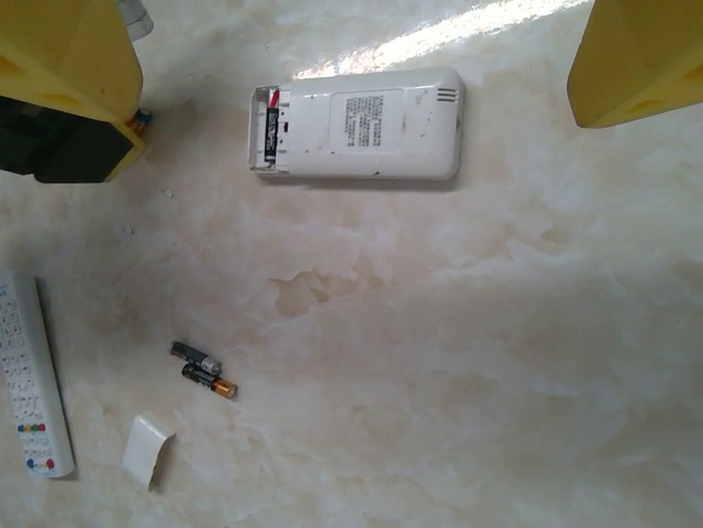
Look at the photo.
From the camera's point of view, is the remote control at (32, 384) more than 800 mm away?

no

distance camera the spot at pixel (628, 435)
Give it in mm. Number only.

196

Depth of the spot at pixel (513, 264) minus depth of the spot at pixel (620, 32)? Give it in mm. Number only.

135

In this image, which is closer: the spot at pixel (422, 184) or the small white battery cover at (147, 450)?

spot at pixel (422, 184)

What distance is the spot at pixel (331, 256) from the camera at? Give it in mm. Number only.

256

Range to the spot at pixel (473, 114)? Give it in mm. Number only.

216

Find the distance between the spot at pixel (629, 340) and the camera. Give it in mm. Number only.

193

